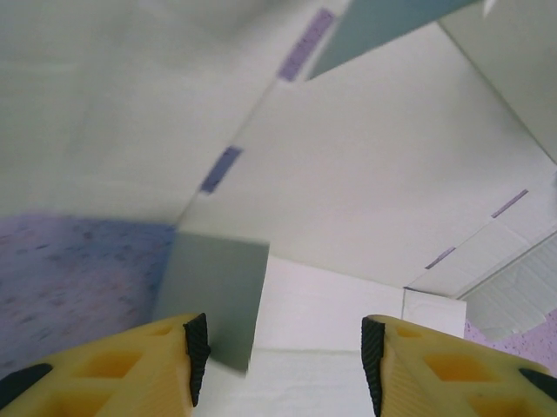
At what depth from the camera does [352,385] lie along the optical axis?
16.7 centimetres

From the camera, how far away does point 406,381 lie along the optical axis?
0.06 metres

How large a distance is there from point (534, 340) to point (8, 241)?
1.252 feet

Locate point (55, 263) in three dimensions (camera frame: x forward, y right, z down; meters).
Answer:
(0.118, -0.078, 0.020)

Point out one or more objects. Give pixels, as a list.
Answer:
- box [365,174]

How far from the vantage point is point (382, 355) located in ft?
0.25

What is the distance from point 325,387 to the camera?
0.16 meters

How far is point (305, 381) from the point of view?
0.15 meters

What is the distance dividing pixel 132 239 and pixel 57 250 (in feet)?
0.09

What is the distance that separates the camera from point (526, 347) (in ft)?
0.93

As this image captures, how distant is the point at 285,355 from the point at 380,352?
3.25 inches

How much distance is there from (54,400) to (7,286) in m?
0.07

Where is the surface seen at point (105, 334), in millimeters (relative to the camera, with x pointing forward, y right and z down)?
(118, -61, 44)

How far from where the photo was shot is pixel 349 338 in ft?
0.57

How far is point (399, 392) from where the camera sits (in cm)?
6.6

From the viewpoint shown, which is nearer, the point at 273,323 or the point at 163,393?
the point at 163,393

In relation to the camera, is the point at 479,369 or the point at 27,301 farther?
the point at 27,301
